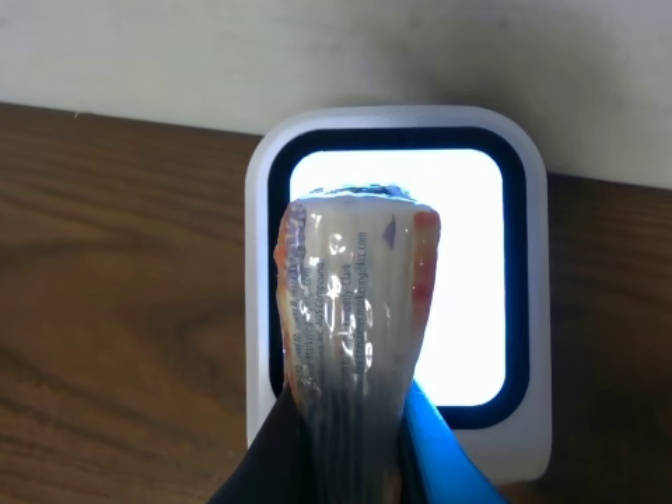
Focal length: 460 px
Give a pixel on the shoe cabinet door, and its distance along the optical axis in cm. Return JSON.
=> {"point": null, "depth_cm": null}
